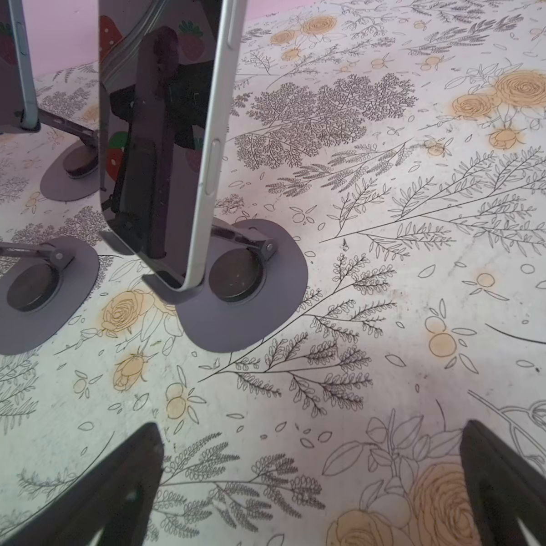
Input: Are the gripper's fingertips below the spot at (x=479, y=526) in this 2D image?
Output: no
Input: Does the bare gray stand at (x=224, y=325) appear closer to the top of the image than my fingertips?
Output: yes
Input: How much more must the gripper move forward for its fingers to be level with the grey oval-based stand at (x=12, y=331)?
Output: 10.3 cm
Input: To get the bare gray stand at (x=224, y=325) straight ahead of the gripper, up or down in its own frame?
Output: down
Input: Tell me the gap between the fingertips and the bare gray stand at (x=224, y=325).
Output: 9.8 cm
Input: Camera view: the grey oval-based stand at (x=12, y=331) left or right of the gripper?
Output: left
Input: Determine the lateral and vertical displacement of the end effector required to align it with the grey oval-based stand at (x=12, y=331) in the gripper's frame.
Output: 19.6 cm to the left / 4.1 cm down
